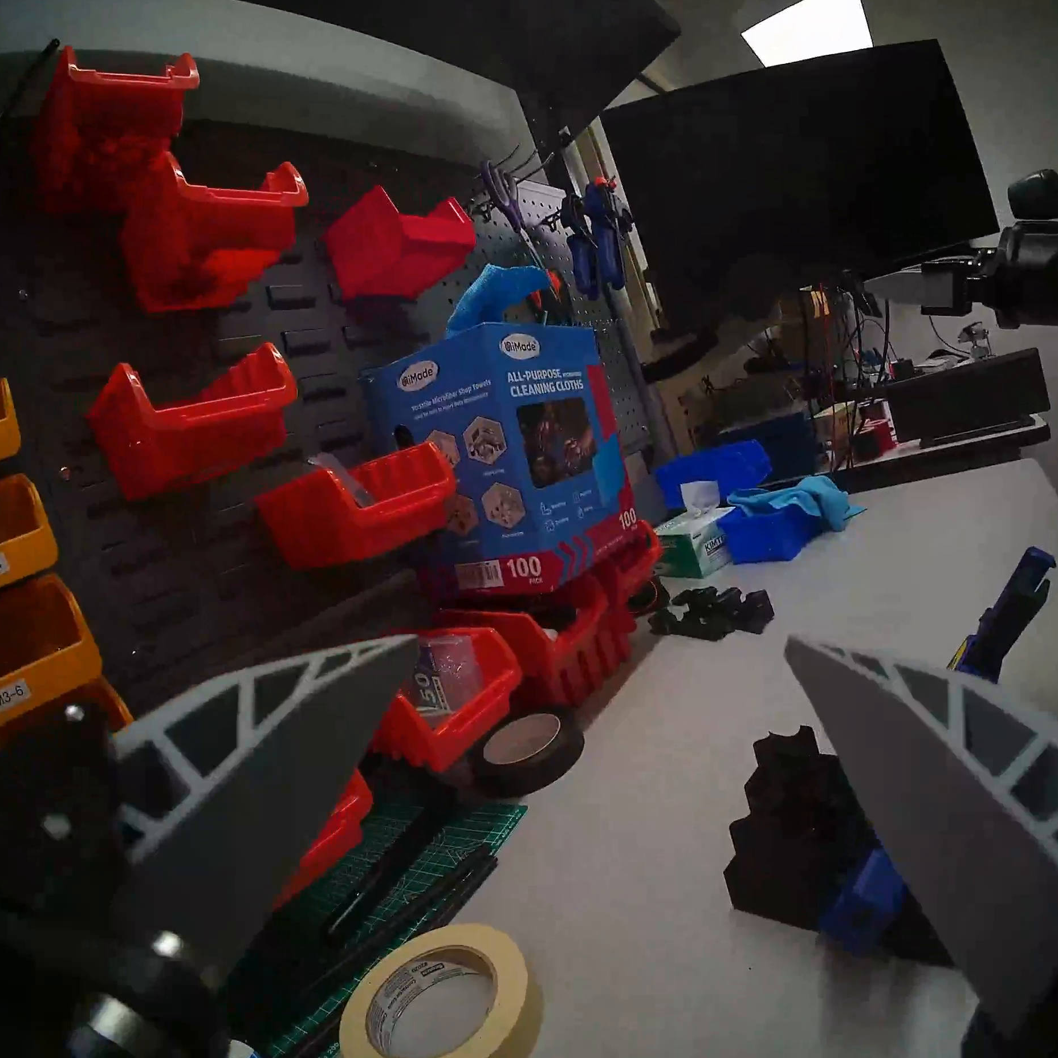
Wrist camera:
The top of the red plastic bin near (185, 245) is 55.7 cm above the work surface.
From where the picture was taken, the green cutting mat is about 29.1 cm away.
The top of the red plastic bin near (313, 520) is 30.7 cm above the work surface.
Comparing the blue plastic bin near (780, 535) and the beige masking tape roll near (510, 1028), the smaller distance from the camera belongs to the beige masking tape roll.
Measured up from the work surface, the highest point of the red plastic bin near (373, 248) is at 55.8 cm.
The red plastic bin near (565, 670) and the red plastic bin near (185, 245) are 50.6 cm apart.
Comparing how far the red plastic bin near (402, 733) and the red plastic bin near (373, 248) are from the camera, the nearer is the red plastic bin near (402, 733).
